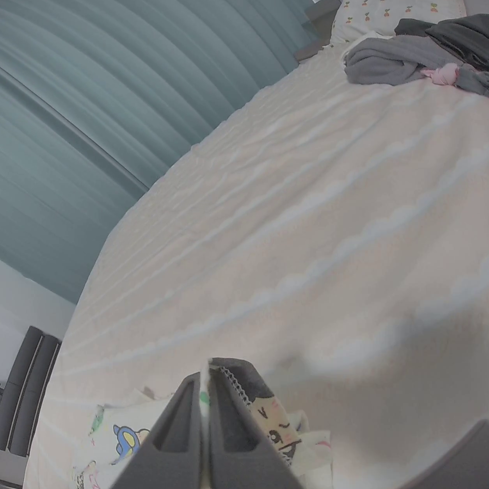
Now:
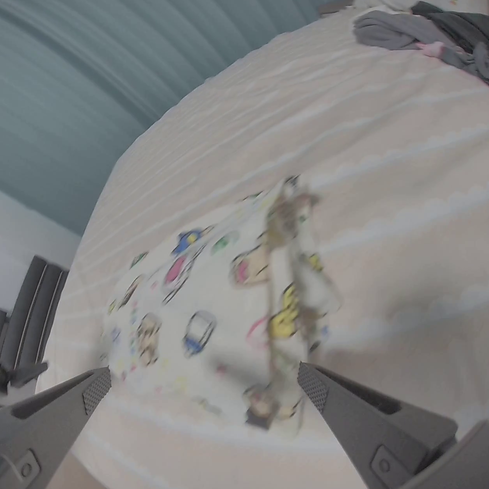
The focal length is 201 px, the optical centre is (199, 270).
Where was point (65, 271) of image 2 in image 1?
[62, 343]
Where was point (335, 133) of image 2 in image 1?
[365, 239]
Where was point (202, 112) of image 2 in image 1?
[184, 190]
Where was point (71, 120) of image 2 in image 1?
[63, 193]
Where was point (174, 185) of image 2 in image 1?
[149, 294]
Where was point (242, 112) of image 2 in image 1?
[226, 193]
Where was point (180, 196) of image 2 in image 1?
[154, 316]
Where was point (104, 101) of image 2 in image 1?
[94, 174]
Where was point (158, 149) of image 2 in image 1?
[141, 232]
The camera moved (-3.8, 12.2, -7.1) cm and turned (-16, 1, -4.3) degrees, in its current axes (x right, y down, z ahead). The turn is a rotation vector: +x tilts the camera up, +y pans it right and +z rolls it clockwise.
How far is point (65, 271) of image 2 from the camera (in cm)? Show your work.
Match in image 1: (62, 343)
Lens distortion: too large to triangulate
Estimated depth ≈ 199.0 cm
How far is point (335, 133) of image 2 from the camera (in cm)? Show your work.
Match in image 1: (365, 239)
Lens distortion: too large to triangulate
Estimated depth ≈ 19.3 cm
